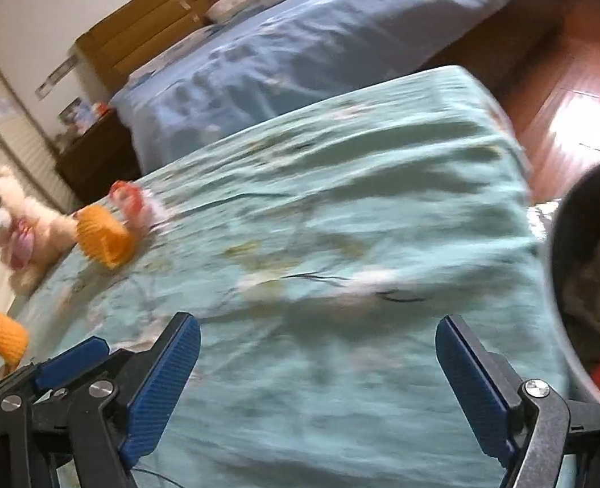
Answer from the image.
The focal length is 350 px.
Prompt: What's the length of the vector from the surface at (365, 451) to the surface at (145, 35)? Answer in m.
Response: 2.343 metres.

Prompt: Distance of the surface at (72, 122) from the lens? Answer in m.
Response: 1.660 metres.

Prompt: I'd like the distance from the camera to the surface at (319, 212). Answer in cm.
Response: 23.6 centimetres.

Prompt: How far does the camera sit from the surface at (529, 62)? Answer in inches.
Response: 39.7 inches.

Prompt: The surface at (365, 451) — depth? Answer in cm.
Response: 12.5 centimetres.

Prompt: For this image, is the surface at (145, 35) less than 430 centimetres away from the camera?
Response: Yes.

